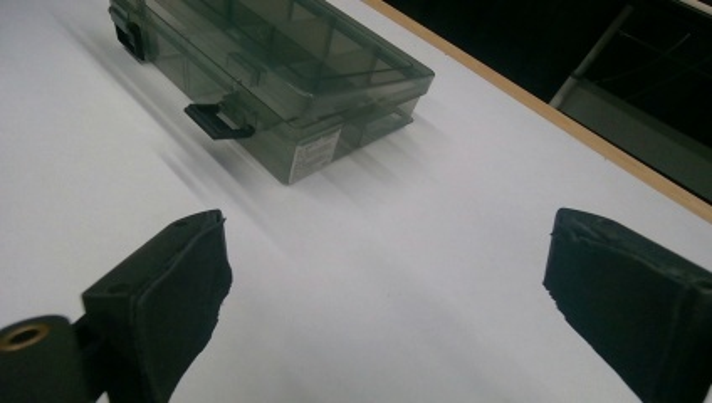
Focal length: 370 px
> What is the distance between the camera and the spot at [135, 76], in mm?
238 mm
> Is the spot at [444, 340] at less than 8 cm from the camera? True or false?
false
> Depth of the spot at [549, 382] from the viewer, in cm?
17.3 cm
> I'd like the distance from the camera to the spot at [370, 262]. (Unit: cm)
19.0 cm
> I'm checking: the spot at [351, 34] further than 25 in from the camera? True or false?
false
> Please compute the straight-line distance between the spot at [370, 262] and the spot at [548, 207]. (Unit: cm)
16.1 cm
